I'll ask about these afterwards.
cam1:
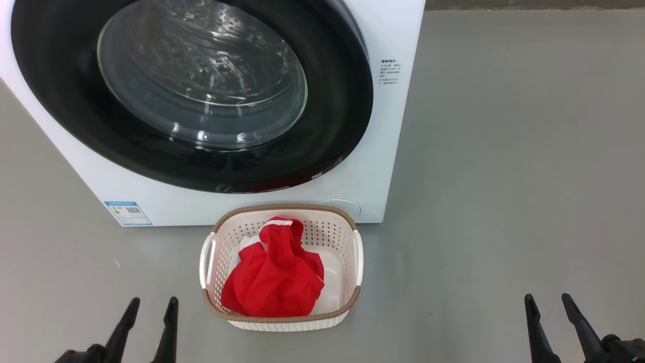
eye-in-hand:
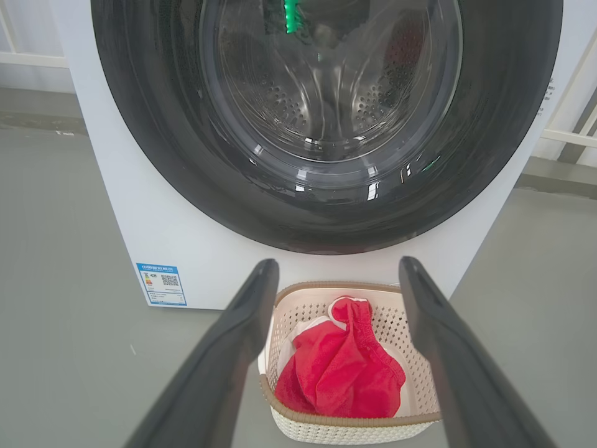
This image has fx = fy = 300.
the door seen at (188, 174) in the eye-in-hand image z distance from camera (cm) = 42.4
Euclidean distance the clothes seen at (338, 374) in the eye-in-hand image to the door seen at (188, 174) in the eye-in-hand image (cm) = 35.5
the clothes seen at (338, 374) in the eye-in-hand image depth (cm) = 43.4
